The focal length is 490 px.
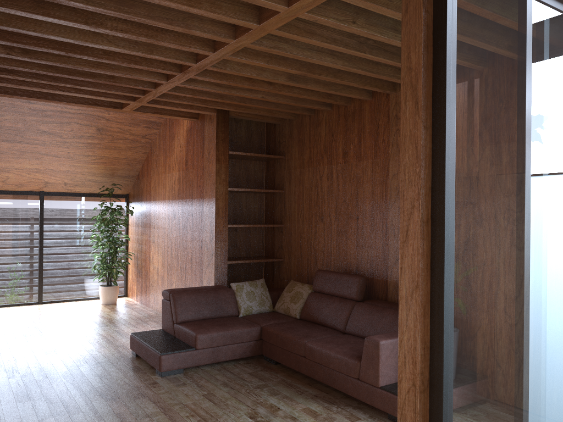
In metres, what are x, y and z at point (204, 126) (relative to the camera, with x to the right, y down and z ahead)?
(-0.90, -0.93, 5.17)

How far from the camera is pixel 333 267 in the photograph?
469cm

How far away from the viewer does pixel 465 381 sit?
166 cm

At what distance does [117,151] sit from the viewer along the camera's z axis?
6.46 meters

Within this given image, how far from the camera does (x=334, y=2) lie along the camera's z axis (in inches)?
102

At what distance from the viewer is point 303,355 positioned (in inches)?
148

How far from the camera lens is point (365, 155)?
4.35 metres

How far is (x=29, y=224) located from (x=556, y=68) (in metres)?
6.83

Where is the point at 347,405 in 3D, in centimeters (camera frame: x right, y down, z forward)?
(39, 128, 324)

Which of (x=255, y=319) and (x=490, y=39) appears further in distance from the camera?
(x=255, y=319)

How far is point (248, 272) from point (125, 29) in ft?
11.0

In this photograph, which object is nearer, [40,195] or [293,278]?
[293,278]

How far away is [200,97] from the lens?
4295mm

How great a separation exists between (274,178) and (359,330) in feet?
7.56

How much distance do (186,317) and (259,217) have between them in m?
1.76

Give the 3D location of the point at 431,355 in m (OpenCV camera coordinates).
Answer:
(0.51, 0.51, 1.74)

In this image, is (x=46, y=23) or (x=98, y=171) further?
(x=98, y=171)

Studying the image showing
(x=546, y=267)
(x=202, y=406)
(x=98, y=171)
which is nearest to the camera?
(x=546, y=267)

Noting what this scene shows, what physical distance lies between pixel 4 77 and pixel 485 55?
12.3 ft

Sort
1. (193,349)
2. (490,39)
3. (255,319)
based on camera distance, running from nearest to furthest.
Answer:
(490,39) → (193,349) → (255,319)

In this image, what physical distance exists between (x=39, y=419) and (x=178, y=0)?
8.42ft

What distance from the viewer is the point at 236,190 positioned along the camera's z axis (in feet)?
16.6

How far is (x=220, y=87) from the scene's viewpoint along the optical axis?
4.07m
